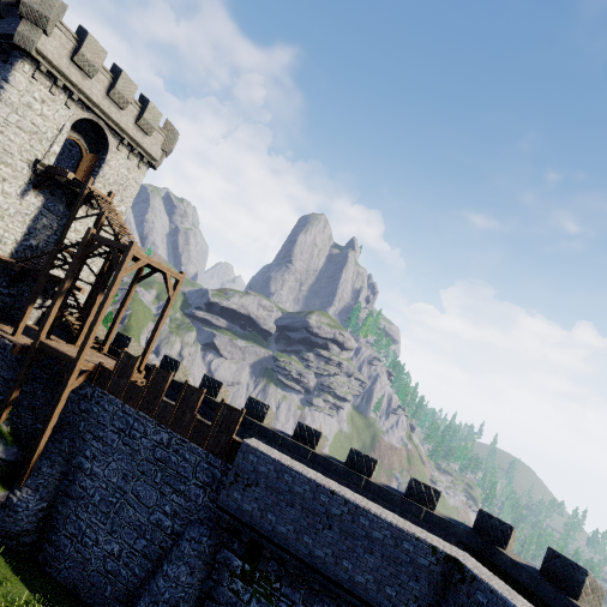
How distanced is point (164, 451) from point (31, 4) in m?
23.2

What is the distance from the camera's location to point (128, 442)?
1664cm

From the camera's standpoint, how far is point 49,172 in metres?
22.8

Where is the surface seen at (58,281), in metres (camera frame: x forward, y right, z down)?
(23.32, -14.95, -1.24)

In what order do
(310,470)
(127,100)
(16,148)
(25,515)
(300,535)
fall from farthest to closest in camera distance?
(127,100), (16,148), (25,515), (310,470), (300,535)

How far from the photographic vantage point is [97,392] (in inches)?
705

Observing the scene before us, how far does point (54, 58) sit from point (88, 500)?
23.2m

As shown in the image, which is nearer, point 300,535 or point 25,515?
point 300,535

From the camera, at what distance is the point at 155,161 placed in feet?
97.2

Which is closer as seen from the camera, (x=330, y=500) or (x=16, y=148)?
(x=330, y=500)

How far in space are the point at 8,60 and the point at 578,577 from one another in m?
34.1

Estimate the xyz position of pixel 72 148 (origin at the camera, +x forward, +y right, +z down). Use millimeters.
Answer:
(30490, -17927, -11861)

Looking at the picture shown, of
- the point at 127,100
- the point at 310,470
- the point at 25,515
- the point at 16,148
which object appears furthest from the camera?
the point at 127,100

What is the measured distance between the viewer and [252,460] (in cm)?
1418

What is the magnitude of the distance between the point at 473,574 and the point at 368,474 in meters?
6.41

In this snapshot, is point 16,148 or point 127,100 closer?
point 16,148

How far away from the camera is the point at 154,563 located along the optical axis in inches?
579

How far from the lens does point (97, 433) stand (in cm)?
1727

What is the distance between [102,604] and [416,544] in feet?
43.5

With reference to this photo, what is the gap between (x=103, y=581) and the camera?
15.2 meters

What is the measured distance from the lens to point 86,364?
17.6 m

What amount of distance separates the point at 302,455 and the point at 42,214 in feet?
70.0

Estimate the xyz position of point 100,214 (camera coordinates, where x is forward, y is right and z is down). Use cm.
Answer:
(2234, -1171, -502)
